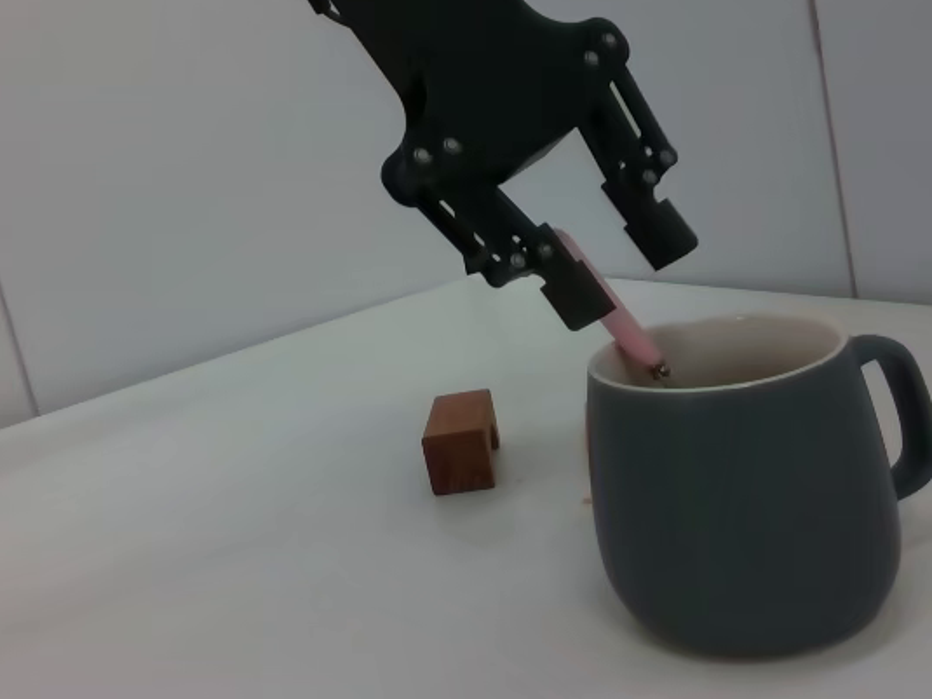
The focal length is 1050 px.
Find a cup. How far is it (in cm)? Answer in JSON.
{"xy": [748, 488], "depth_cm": 30.4}
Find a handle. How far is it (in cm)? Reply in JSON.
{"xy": [891, 354], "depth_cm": 35.5}
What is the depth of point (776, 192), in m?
0.701
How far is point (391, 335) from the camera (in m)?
0.850
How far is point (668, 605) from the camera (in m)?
0.327
